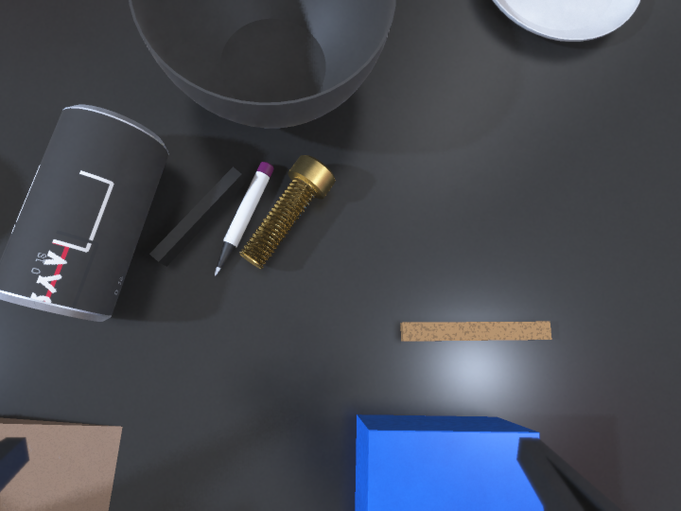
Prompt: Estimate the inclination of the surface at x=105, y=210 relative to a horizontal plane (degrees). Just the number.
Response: 42

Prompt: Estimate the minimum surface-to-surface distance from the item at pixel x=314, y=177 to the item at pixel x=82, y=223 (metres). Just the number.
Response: 0.064

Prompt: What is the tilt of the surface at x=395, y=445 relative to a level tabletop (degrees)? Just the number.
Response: 0

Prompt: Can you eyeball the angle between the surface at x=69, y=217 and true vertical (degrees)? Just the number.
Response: 76

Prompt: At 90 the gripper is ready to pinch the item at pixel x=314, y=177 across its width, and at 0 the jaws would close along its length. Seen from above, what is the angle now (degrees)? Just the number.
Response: 57

